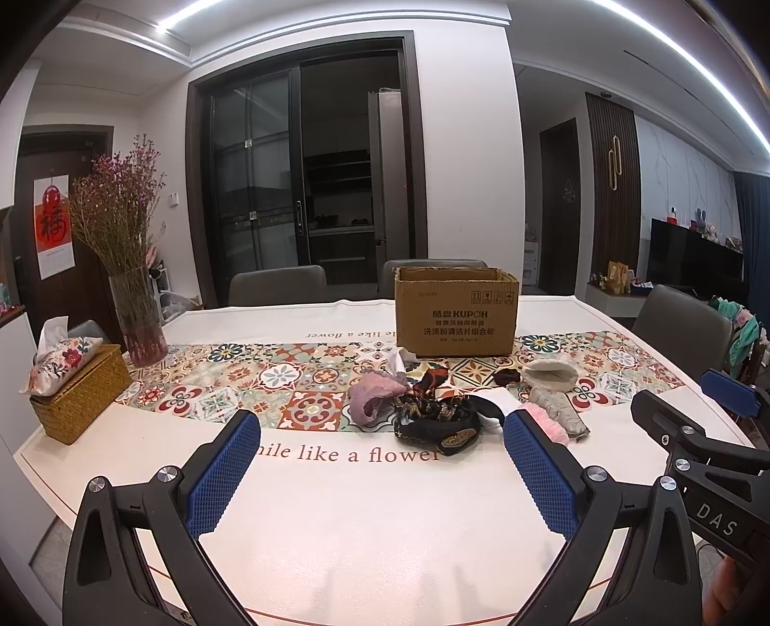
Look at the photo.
I'm about to grab the box @ (450,311). How wide is it in m?
0.232 metres
I want to know how far the box @ (450,311) is from the camera. Measure in m.
0.533 metres
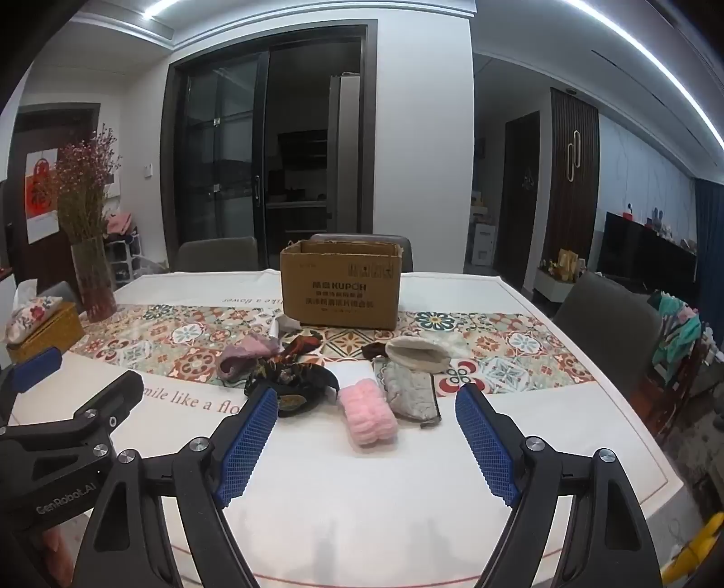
I'm about to grab the fluffy pink roll @ (370,419). How wide is it in m?
0.051 metres
I want to know how far the fluffy pink roll @ (370,419) is from the camera. Measure in m.
0.305 metres
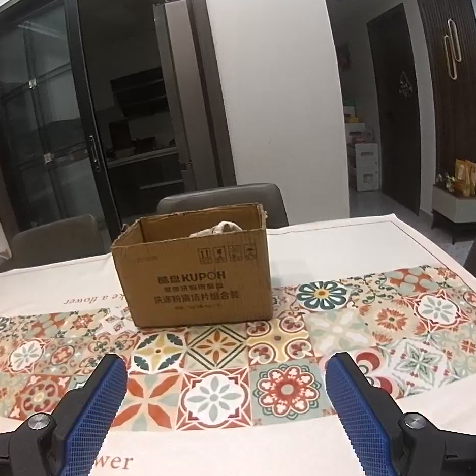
I want to know how far the colourful tile-pattern cloth @ (417,329) is from the camera. Measure in m.
0.405 metres
